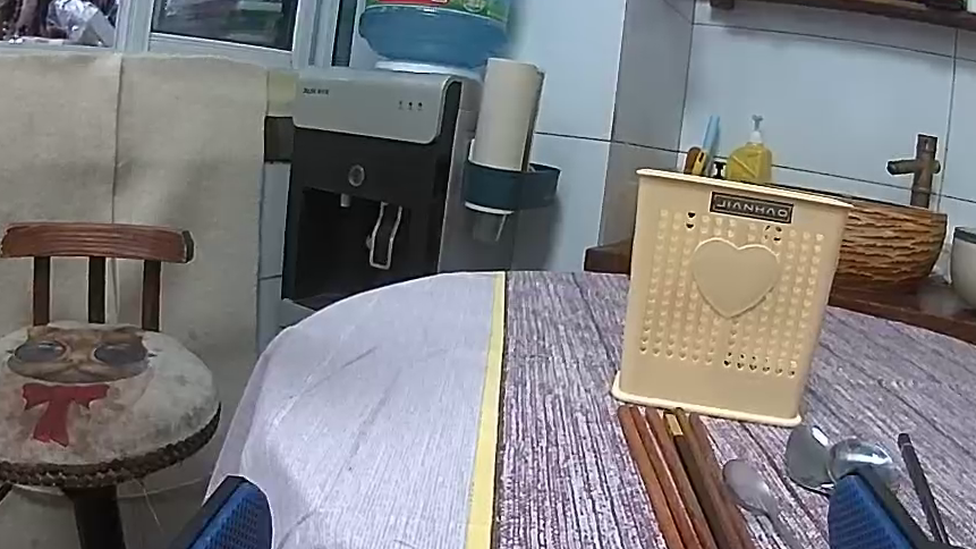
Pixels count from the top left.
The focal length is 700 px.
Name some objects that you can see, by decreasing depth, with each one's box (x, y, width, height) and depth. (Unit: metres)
1. black water dispenser: [282, 69, 232, 255], 1.039 m
2. white paper towel roll: [470, 58, 73, 113], 1.001 m
3. brown wicker basket: [838, 195, 109, 92], 0.976 m
4. beige plastic basket: [612, 170, 235, 256], 0.432 m

